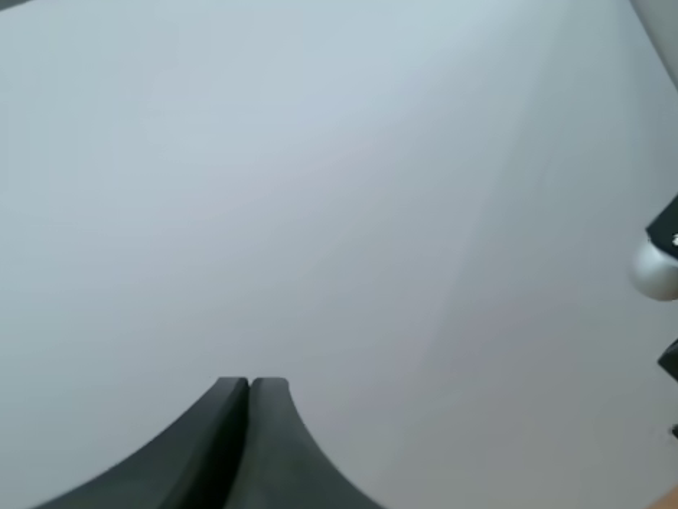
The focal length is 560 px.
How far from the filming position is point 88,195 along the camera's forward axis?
53.2 cm

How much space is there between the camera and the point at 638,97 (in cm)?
71.7

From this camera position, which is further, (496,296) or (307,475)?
(496,296)

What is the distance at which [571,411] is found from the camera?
0.643m

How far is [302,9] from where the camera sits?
2.007ft

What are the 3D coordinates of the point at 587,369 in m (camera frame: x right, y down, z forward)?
(0.285, 0.133, 0.654)

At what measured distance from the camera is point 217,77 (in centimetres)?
57.9

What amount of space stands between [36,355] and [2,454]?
9.3 centimetres

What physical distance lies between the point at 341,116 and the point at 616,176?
350 millimetres

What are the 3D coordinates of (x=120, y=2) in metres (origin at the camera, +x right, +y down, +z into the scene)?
(-0.223, -0.257, 0.560)

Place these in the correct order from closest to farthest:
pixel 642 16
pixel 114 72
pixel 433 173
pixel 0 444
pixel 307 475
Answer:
pixel 307 475, pixel 0 444, pixel 114 72, pixel 433 173, pixel 642 16

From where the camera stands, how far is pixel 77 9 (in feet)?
1.800

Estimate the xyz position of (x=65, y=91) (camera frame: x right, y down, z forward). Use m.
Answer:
(-0.268, -0.160, 0.538)

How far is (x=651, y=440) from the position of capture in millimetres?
665

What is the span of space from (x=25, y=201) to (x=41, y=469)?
0.250 metres

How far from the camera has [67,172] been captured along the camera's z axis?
52.9cm

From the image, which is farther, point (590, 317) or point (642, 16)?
point (642, 16)

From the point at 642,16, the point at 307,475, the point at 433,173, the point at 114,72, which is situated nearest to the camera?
the point at 307,475

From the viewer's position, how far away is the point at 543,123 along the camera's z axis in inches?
26.63

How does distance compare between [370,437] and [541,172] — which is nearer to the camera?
[370,437]

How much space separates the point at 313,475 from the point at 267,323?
1.613 ft

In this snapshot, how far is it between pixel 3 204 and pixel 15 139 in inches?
2.52

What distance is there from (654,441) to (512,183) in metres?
0.346
